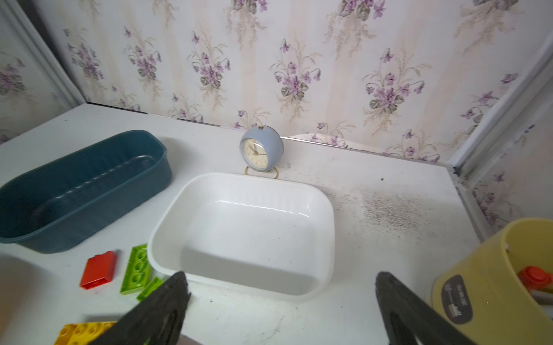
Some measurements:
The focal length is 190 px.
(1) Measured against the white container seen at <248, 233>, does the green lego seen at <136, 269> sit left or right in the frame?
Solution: left
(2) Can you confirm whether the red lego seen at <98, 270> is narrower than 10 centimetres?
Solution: yes
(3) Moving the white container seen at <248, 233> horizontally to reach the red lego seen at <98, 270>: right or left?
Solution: left
